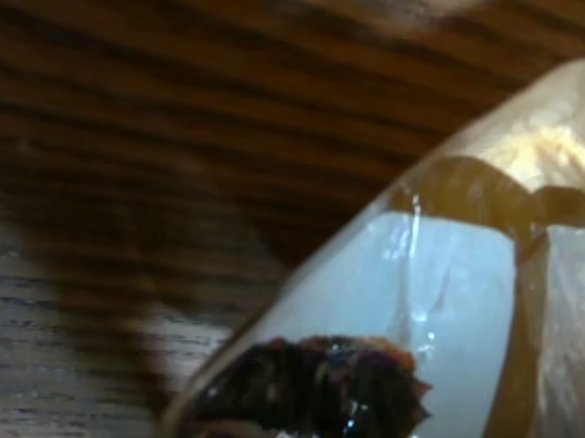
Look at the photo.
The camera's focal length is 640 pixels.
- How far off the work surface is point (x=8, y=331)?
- ~0.000 metres
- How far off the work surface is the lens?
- ~0.065 metres
